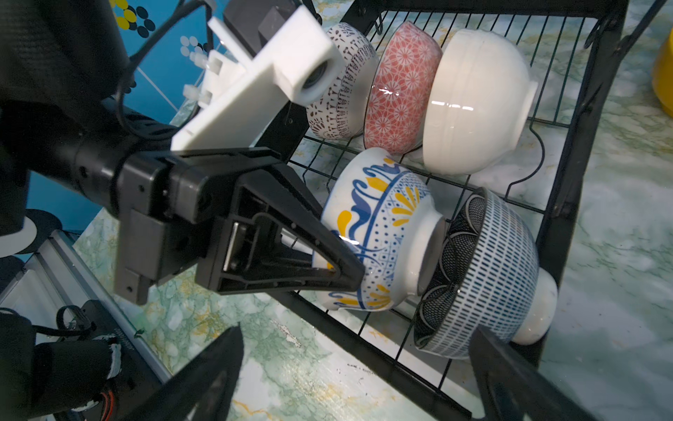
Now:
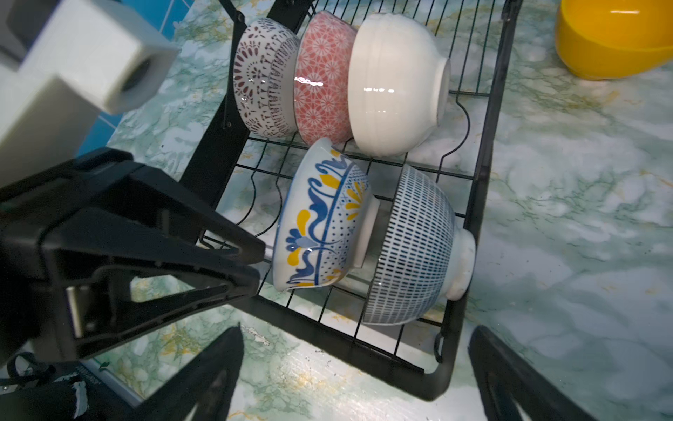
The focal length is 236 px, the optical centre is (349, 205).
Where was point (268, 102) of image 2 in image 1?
[336, 104]
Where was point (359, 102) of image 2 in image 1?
[439, 117]
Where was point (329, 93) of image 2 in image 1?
[404, 103]
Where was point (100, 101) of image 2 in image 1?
moved
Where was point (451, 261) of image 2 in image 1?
[533, 302]
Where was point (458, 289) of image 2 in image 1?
[532, 334]
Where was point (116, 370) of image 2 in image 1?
[150, 340]
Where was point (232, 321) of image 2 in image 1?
[265, 315]
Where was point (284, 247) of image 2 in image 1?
moved
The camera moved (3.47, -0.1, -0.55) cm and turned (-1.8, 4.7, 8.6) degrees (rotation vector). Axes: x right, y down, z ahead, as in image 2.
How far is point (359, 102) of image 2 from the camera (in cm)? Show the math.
Same point in image 1: (439, 117)
Lens distortion: small
Without the rotation = (439, 117) rotated by (1.8, -4.7, -8.6) degrees = (404, 100)
Disparity in x = 404 − 359 = 45 px
Pixels from centre = 404 − 349 = 55 px
Depth = (focal length × move right − pixels from centre × move ahead) ÷ disparity = (236 × 3.47 − 55 × (-0.55)) ÷ 45 = (818.92 − (-30.25)) ÷ 45 = 849.17 ÷ 45 = 18.9 cm
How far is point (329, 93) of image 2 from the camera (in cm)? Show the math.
Same point in image 1: (404, 103)
Lens distortion: small, but non-square pixels can throw off triangulation
Estimated depth ≈ 20.1 cm
